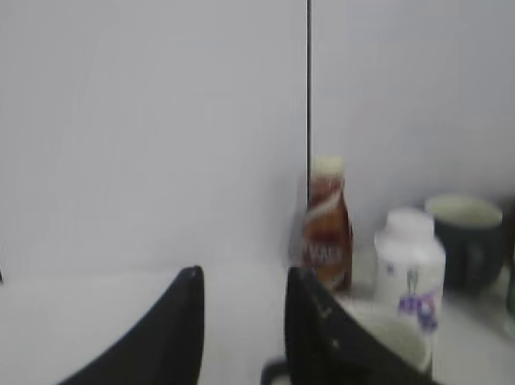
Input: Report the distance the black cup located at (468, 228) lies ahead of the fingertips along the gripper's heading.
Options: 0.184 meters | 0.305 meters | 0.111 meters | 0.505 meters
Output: 0.305 meters
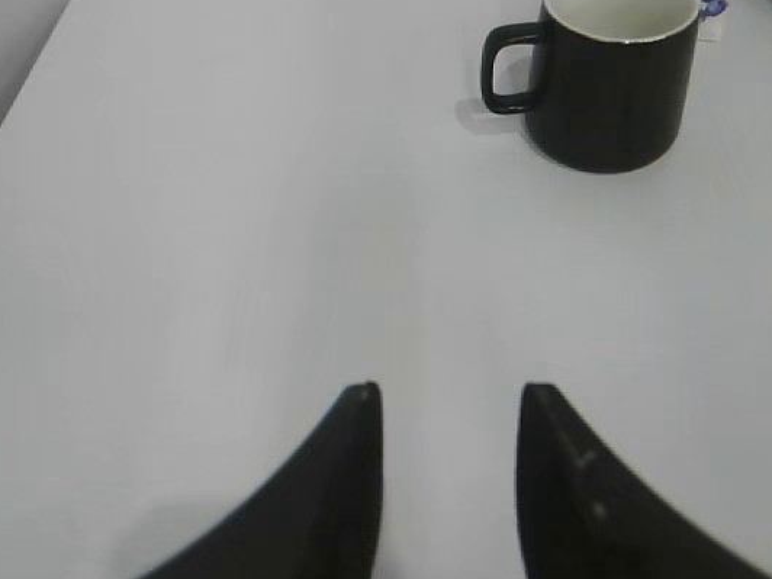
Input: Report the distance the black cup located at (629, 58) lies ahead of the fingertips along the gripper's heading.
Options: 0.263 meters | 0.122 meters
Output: 0.263 meters
